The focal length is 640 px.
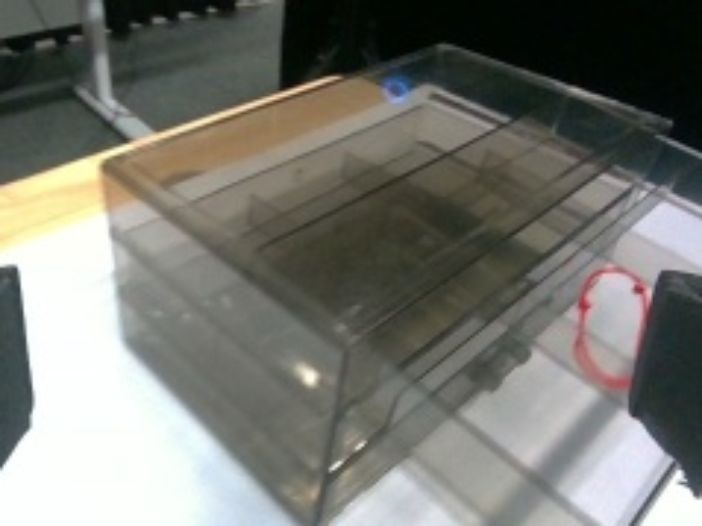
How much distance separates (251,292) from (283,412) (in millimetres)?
46

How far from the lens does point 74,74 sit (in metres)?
1.93

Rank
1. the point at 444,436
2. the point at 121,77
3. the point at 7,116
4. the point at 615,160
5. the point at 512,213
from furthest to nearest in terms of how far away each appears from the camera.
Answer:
the point at 121,77 → the point at 7,116 → the point at 615,160 → the point at 512,213 → the point at 444,436

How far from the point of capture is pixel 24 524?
0.740 ft

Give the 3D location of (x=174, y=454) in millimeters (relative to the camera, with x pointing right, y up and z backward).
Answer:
(-74, -80, -260)

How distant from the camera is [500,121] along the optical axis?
0.37 m

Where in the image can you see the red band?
(609, 324)

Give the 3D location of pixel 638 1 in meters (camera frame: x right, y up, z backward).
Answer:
(0.315, 0.289, -0.751)

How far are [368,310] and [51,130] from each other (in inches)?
67.20

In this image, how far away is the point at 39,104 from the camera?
1.75 metres

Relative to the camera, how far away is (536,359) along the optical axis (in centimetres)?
33.5

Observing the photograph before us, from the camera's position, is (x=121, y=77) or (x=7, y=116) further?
(x=121, y=77)

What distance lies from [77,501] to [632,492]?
0.750ft

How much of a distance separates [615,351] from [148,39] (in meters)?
2.22

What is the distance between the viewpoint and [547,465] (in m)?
0.29

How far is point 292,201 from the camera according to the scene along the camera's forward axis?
343mm

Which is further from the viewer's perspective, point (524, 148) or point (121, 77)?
point (121, 77)

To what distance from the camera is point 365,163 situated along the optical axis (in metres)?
0.38
